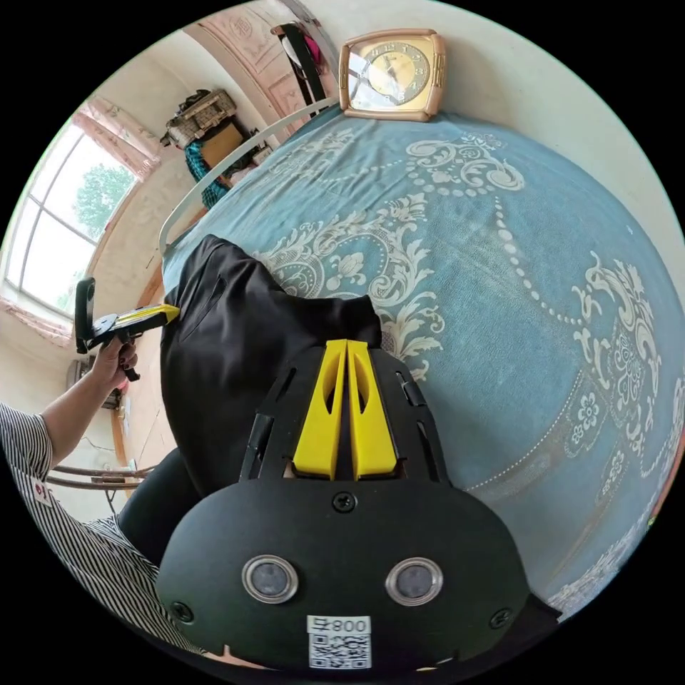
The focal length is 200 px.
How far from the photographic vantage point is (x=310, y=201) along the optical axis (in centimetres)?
27.1

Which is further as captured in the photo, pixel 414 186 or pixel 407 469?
pixel 414 186

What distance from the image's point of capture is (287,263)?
0.243m

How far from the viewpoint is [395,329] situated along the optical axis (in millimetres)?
175

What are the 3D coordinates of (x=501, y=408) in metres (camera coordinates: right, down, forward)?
(0.126, 0.049, 0.128)

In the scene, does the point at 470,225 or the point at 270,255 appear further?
the point at 270,255

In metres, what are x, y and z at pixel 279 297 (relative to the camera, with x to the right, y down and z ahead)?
(-0.063, -0.048, 0.182)

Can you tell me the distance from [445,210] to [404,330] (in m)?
0.166

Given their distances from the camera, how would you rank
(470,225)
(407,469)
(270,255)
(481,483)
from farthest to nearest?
(270,255), (470,225), (481,483), (407,469)

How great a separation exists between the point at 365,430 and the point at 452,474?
12.1 centimetres

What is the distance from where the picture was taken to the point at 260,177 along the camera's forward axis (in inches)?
14.78

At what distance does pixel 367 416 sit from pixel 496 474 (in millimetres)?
143

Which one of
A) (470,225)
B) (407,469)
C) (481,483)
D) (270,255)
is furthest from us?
(270,255)

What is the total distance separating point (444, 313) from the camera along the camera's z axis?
6.46 inches

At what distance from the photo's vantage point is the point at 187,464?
0.176m

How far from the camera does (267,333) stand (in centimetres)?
19.1

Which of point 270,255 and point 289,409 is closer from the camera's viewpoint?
point 289,409

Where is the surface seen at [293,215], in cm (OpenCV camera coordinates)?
(-8.2, -20.8, 27.2)

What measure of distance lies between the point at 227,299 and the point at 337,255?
0.468 ft

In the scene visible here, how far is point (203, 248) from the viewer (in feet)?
0.854

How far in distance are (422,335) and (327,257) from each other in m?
0.141

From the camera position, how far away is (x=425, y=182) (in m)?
0.210

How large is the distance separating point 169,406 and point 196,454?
0.080 m
